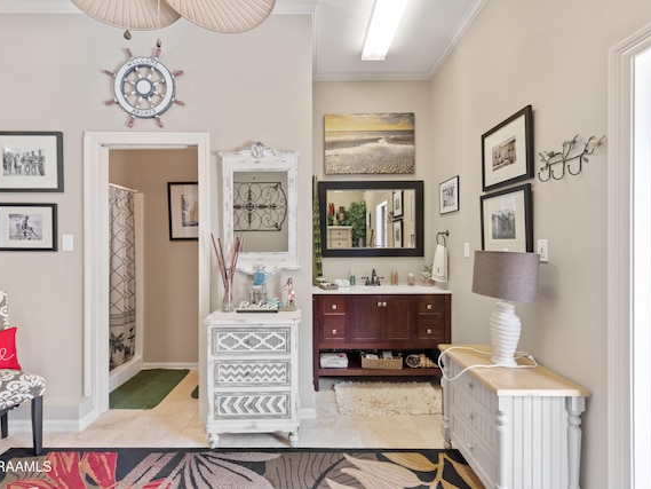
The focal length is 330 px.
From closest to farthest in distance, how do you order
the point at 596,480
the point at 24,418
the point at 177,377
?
the point at 596,480, the point at 24,418, the point at 177,377

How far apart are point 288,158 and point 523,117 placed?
1530 mm

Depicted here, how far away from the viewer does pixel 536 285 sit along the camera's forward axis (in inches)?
64.4

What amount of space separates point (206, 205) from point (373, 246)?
5.71ft

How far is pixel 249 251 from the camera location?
8.32ft

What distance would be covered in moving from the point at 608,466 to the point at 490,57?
2414mm

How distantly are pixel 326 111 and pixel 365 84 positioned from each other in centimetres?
50

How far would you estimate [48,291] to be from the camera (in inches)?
96.5

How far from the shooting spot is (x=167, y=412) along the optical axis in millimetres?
2579

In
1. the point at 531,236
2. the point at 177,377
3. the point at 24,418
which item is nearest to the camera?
the point at 531,236

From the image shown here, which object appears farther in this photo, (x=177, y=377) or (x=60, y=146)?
(x=177, y=377)

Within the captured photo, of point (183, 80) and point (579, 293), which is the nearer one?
point (579, 293)

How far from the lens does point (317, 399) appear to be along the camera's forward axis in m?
2.87

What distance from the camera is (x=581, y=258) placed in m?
1.55

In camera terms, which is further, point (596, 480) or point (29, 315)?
point (29, 315)

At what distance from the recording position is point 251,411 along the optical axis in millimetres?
2124

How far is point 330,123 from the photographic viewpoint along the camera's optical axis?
3425 millimetres

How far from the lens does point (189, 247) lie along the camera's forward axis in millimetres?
3535

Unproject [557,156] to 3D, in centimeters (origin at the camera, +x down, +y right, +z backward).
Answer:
(-45, 118, -170)

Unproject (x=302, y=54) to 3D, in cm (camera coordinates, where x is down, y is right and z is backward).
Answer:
(-147, -18, -252)

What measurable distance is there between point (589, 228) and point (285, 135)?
6.44ft

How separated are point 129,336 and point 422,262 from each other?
315 centimetres

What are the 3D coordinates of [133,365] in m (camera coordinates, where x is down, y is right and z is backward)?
(1.25, -1.98, -3.31)
